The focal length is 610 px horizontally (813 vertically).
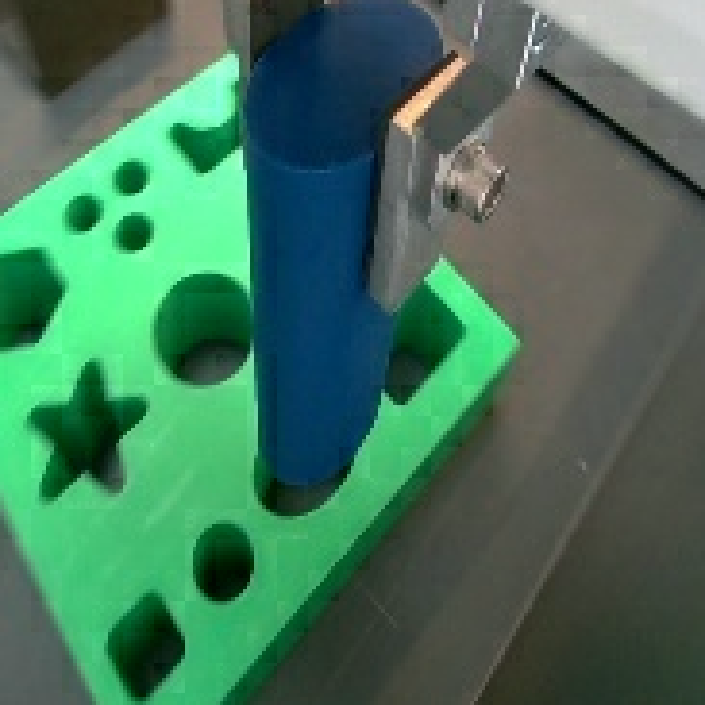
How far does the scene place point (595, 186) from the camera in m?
0.43

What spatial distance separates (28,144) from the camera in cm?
40.6

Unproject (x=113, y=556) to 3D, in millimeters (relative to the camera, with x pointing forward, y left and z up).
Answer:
(253, 103, -66)

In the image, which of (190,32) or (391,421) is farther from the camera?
(190,32)

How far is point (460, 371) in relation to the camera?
12.04 inches

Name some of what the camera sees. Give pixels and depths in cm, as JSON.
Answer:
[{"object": "green board", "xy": [48, 533], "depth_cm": 25.3}]

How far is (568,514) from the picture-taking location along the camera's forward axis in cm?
33.6

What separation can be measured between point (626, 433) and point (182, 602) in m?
0.26

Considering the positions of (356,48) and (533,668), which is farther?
(533,668)

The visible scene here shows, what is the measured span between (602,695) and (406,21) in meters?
0.19

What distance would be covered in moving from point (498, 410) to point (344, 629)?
5.11 inches

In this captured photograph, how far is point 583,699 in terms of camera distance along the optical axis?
237mm

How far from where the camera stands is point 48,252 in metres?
0.31

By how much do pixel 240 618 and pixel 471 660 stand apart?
0.392 feet

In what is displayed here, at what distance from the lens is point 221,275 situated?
1.041 feet

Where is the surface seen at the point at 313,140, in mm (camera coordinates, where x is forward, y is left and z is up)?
(114, 7, 30)

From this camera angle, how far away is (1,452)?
0.27m

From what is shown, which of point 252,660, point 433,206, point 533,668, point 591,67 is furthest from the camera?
point 591,67
